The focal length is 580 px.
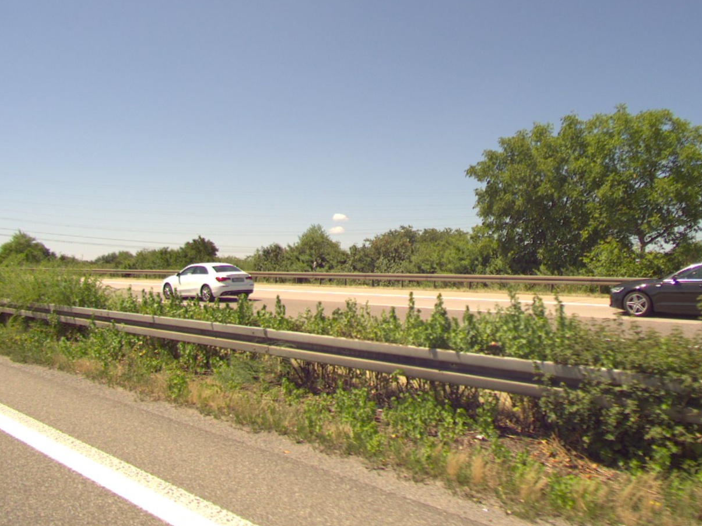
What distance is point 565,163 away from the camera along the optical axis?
89.0 feet

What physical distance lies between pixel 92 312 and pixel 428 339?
6.08m

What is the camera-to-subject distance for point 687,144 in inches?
931

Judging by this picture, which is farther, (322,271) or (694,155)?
(322,271)

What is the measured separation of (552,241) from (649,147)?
5817 millimetres

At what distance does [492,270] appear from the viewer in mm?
28355

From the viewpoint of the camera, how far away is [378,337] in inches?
468

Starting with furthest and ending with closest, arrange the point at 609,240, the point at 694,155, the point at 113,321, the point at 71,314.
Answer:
the point at 609,240 → the point at 694,155 → the point at 71,314 → the point at 113,321

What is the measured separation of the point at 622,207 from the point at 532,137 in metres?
6.25

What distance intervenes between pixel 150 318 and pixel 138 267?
157 feet

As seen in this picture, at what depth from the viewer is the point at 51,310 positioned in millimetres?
11055

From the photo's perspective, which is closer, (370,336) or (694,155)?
(370,336)

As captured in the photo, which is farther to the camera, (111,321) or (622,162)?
(622,162)

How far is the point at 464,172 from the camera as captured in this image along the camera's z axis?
27.5m

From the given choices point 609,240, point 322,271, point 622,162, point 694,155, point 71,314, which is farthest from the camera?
point 322,271

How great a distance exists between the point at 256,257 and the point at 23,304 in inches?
1400

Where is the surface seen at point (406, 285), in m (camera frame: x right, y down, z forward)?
(3.12, 1.22, 31.89)

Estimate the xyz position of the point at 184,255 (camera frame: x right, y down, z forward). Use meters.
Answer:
(-13.38, -0.60, 48.00)

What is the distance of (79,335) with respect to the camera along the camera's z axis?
36.0 ft

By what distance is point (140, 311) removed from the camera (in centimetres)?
913

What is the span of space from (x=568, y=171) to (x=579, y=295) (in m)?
6.69

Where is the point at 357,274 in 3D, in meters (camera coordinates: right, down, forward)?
(0.44, 0.65, 34.97)

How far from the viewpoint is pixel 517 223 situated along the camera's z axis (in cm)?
2796
